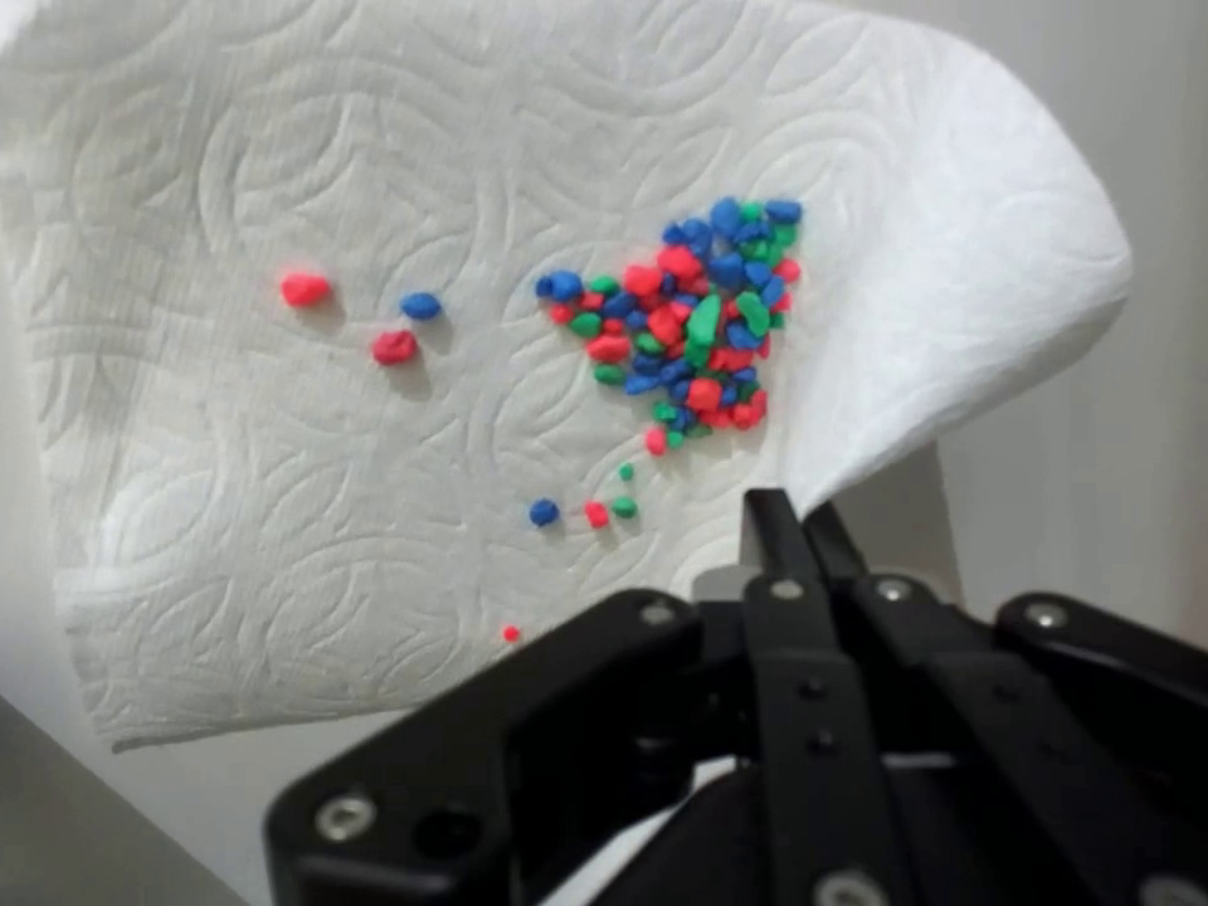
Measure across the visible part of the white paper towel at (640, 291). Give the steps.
True size ≈ 19.9 cm
Edges: (32, 376), (1117, 225)
Size in pixels = √((1117 − 32)² + (376 − 225)²) = 1095 px
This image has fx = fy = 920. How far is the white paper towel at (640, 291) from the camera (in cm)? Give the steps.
Distance from the camera = focal length × true size / size in pixels = 920 × 19.9 / 1095 = 16.7 cm
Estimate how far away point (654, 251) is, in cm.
19.5
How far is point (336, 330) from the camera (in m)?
0.190
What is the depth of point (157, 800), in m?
0.243
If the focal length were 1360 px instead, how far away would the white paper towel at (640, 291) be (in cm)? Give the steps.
Distance from the camera = focal length × true size / size in pixels = 1360 × 19.9 / 1095 = 24.7 cm
